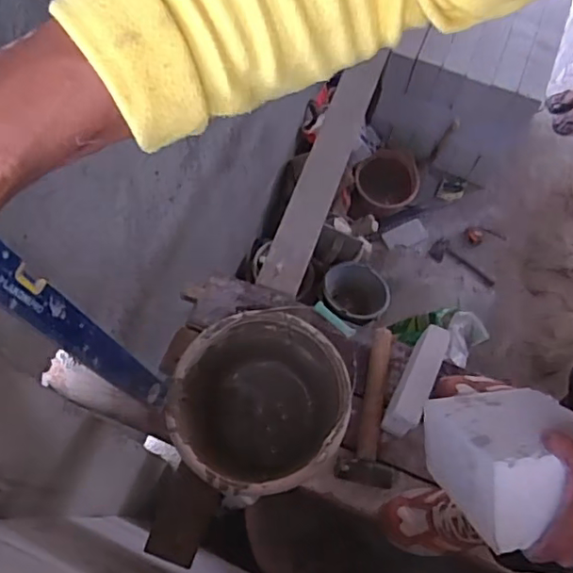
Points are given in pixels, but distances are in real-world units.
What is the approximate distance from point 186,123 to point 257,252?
2.02 m

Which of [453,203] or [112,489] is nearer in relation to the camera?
[112,489]

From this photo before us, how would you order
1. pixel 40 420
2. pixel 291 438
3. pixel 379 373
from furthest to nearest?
1. pixel 379 373
2. pixel 291 438
3. pixel 40 420

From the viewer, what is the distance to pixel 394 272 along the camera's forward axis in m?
2.52

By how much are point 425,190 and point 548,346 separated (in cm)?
87.8

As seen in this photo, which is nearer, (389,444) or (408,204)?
(389,444)

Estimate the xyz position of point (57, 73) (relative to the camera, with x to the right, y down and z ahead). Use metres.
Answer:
(-0.090, -0.083, 0.222)

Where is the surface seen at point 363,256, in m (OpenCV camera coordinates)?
(0.311, -0.120, 2.296)

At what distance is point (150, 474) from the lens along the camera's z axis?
6.411 feet

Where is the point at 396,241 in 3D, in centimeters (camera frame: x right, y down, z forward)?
(49.6, -20.2, 256.3)

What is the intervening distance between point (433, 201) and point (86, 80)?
101.45 inches

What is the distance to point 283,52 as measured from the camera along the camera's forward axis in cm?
26.2

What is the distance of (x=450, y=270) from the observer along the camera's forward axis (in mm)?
2560

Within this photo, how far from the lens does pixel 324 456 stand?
0.85 m

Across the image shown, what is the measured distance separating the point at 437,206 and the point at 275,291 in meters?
1.70

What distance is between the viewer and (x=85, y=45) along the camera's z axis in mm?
222

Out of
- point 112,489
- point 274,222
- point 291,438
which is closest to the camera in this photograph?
point 291,438

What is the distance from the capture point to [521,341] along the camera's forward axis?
7.815 ft

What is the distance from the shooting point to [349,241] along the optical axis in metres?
2.09

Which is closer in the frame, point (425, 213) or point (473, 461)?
point (473, 461)

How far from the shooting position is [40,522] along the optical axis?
1.01 metres

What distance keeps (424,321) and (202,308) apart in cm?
105.0

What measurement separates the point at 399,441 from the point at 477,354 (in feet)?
4.78
